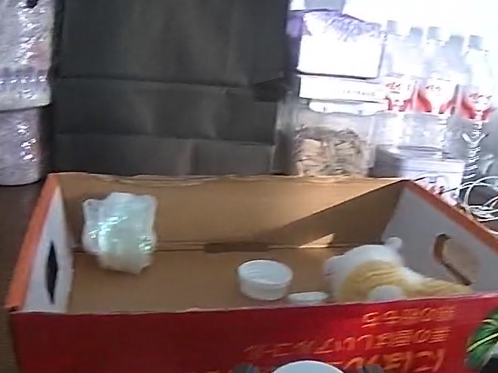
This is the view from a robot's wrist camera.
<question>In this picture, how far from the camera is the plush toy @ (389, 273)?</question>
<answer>14.1 in</answer>
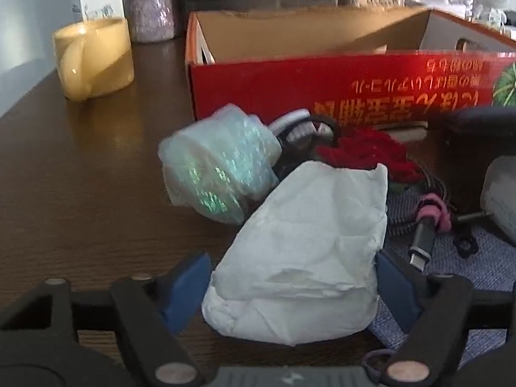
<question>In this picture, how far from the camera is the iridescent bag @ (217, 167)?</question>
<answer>7.9 in</answer>
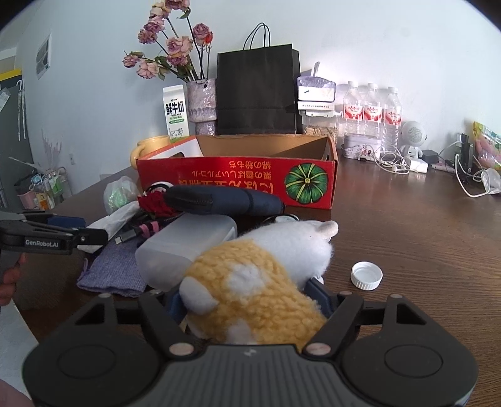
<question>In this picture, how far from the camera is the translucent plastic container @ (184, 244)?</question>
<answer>6.9 in</answer>
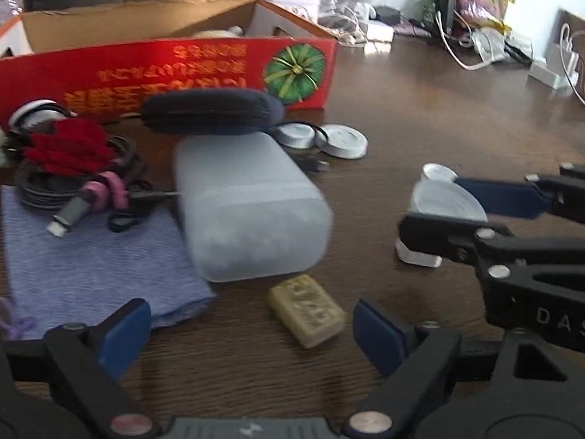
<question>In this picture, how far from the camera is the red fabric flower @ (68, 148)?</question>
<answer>8.9 in</answer>
